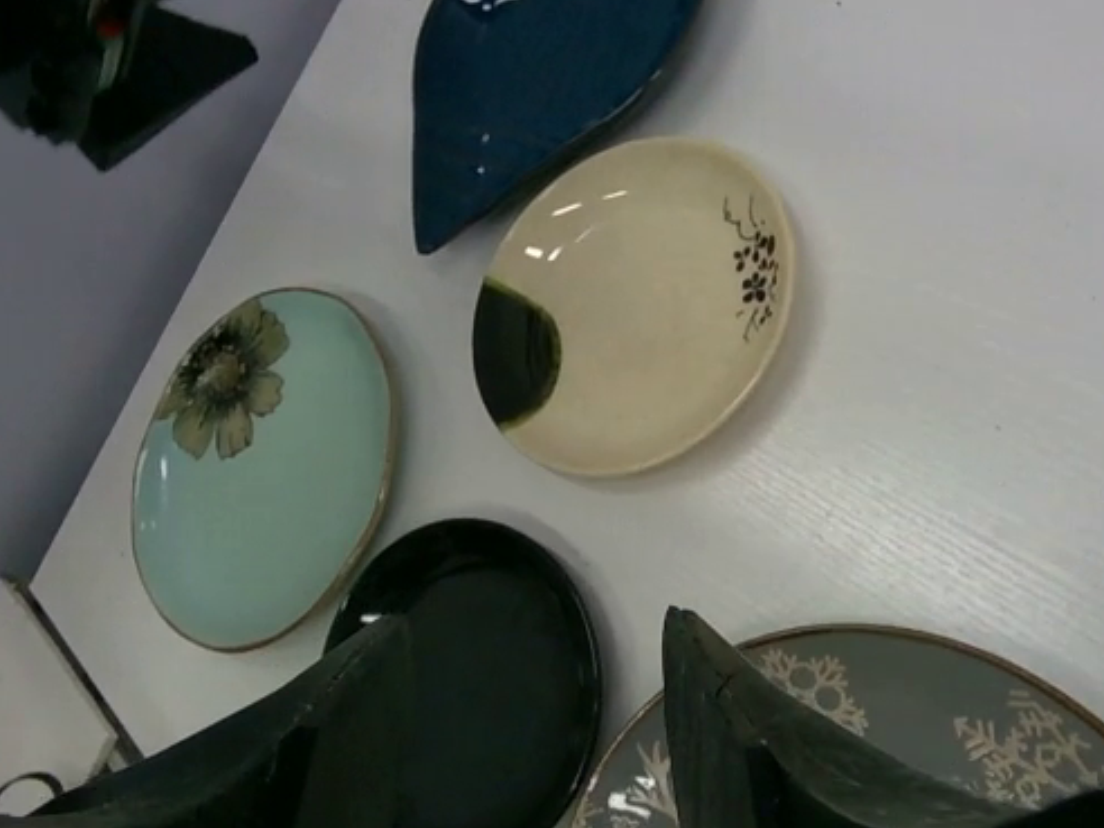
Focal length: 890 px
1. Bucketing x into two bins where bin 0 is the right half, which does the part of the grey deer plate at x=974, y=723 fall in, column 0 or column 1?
Column 0.
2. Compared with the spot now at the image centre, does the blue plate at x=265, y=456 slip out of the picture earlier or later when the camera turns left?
Later.
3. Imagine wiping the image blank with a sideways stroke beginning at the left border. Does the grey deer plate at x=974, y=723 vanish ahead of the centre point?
No.
